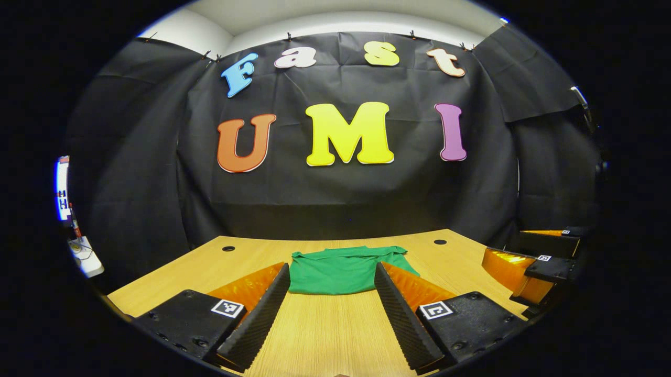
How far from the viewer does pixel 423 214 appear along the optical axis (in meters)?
0.68

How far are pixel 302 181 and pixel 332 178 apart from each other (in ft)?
0.38

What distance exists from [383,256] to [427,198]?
380 millimetres

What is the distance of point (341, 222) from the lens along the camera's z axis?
2.159ft

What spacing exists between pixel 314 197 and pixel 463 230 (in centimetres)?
73.2

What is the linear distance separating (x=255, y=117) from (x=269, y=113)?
0.214ft

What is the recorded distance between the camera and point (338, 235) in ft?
2.17

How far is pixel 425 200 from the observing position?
67.2 centimetres

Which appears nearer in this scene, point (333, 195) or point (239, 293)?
point (239, 293)

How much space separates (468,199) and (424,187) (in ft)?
0.82

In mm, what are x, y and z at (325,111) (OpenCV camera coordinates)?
(-38, -369, 622)

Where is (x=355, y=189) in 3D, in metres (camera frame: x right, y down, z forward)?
(0.080, -0.004, 0.646)

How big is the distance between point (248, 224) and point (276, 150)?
0.37 metres

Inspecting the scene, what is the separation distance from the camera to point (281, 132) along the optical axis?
0.63 meters

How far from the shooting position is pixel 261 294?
7.3 cm

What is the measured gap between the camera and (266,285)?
0.275 feet

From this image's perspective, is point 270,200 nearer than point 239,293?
No

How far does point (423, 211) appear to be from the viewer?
2.222 ft

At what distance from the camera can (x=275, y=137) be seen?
0.63 meters

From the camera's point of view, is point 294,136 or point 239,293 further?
point 294,136

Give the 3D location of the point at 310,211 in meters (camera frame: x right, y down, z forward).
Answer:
(-0.095, 0.094, 0.649)
